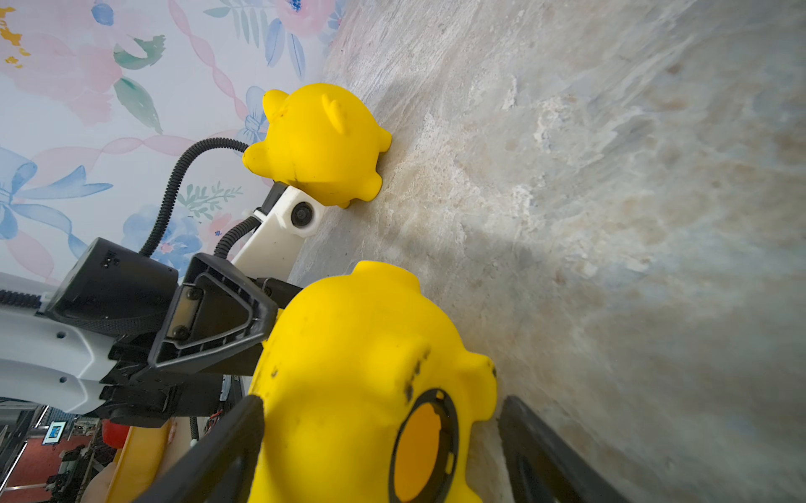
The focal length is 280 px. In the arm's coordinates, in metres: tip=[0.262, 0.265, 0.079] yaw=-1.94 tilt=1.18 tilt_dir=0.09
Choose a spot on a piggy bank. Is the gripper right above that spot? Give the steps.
Piggy bank: pixel (325, 140)
Spot straight below the gripper: (387, 412)
Error right in the picture ≈ -0.072 m
Error up in the picture ≈ 0.183 m
Picture right, in the arm's axes = (cos(yaw), sin(yaw)) = (cos(-1.94), sin(-1.94)) = (-0.361, -0.933)
Picture up, in the arm's axes = (-sin(yaw), cos(yaw)) = (0.933, -0.361)
Move = error right × picture right + error up × picture up = -0.072 × (-0.361, -0.933) + 0.183 × (0.933, -0.361) = (0.197, 0.001) m
New position = tip + move = (0.262, 0.265) + (0.197, 0.001) = (0.459, 0.266) m
Length of the move = √(0.197² + 0.001²) = 0.197 m
Lined up (within 0.02 m)? 0.197 ≥ 0.02, so no
